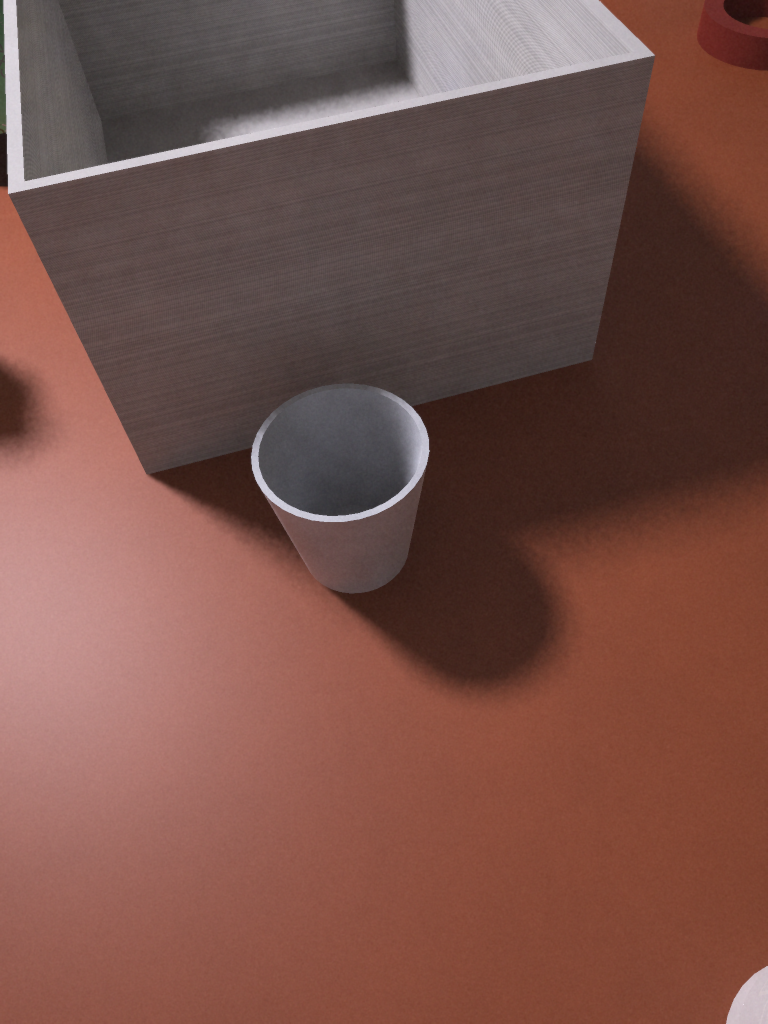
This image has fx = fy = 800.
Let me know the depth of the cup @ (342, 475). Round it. around 40 centimetres
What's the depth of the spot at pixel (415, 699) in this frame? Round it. around 35 centimetres
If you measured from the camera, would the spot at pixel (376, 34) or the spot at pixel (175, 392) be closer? the spot at pixel (175, 392)
